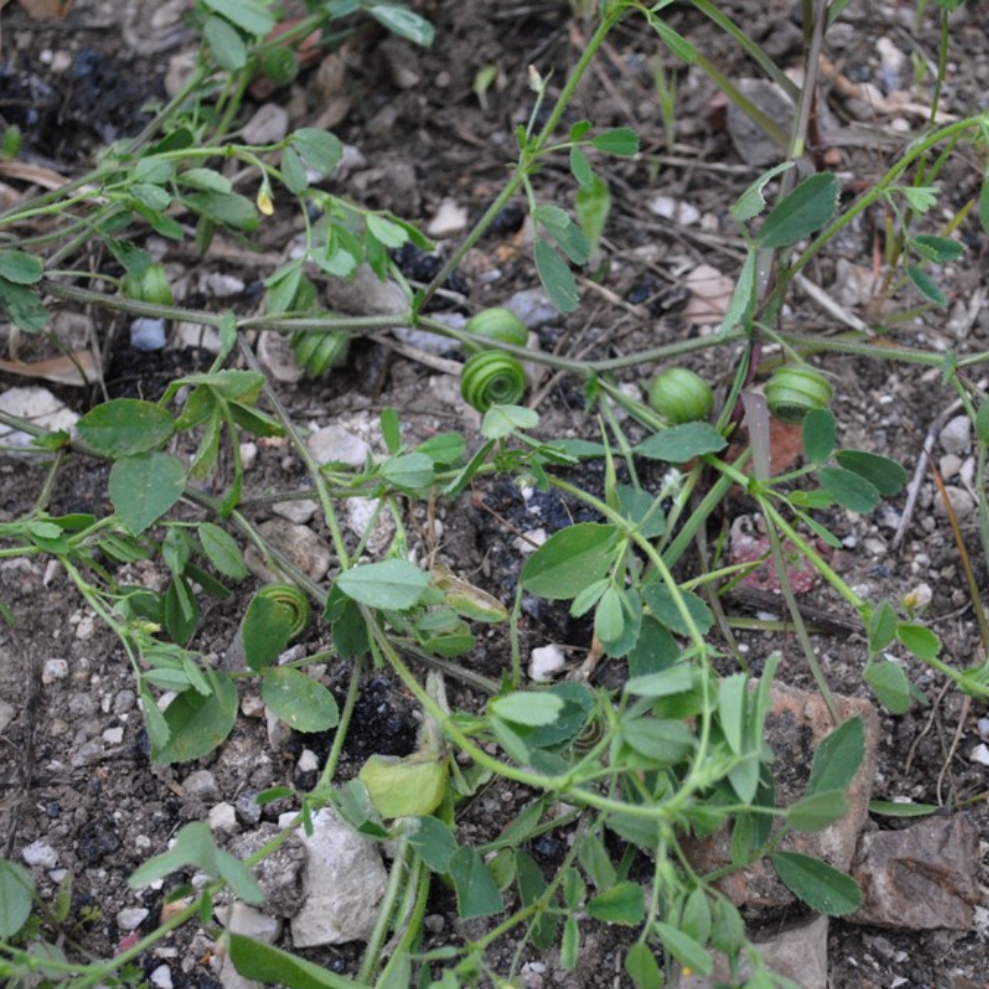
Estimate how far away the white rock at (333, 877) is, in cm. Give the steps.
Endpoints: (330, 808), (321, 946)
Actual size ≈ 2.5 cm
Apparent size = √((330 - 321)² + (946 - 808)²) = 138 px
Focal length ≈ 2800 px
Depth = focal length · actual size / apparent size = 2800 · 2.5 / 138 = 50.7 cm
